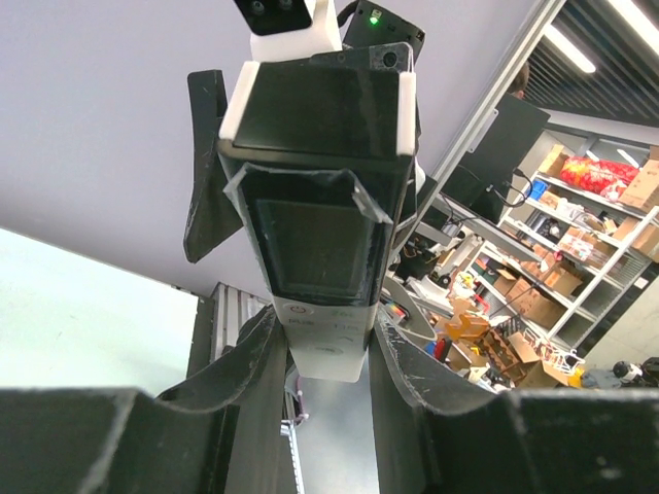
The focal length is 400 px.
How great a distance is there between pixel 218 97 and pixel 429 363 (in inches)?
8.77

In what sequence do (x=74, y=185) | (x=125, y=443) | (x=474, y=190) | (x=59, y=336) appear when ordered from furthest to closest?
(x=474, y=190) > (x=74, y=185) > (x=59, y=336) > (x=125, y=443)

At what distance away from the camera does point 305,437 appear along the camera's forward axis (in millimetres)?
604

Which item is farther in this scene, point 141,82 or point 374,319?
point 141,82

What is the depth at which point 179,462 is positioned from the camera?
0.147ft

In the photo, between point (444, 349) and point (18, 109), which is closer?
point (18, 109)

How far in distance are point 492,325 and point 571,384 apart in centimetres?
78.4

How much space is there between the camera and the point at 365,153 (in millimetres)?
62

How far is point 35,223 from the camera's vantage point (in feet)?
2.386

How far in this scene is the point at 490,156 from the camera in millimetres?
975

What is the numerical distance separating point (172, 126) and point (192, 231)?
572mm

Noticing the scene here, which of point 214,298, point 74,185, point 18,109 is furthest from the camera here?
point 214,298

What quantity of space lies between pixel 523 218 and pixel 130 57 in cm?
432.1

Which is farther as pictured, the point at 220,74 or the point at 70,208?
the point at 70,208

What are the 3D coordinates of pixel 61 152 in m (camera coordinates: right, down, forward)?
(-0.471, -0.168, 0.689)

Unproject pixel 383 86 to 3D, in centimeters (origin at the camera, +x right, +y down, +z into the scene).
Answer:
(0.8, -2.8, 6.8)

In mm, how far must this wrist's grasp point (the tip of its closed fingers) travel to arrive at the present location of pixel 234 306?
708

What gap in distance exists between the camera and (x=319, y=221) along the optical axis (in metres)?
0.073

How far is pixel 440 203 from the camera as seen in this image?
1.043 meters

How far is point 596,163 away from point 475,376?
257.5 centimetres

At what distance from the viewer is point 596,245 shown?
3.771 meters

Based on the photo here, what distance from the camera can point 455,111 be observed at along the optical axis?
2.676ft

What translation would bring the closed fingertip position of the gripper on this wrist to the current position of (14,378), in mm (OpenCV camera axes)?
(-355, 126, 297)

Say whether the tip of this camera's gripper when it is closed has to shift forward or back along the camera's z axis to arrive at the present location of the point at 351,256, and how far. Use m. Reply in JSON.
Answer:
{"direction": "back", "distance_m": 0.067}

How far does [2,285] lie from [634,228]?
14.271ft

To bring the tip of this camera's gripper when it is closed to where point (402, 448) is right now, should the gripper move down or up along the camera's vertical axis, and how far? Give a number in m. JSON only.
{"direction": "down", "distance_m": 0.017}

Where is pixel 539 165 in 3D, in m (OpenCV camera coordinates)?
(2.209, -0.911, 4.285)
